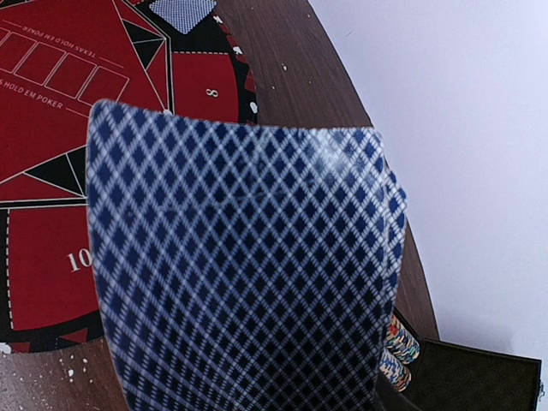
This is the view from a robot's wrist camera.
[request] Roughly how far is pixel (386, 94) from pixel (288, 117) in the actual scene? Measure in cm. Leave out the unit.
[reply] 22.9
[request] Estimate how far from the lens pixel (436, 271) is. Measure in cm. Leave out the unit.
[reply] 46.2
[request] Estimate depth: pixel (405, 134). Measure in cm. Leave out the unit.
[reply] 46.4
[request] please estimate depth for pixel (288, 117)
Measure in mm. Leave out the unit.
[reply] 362
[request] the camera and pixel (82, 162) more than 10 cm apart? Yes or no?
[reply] yes
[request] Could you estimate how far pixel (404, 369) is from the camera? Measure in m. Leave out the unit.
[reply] 0.303
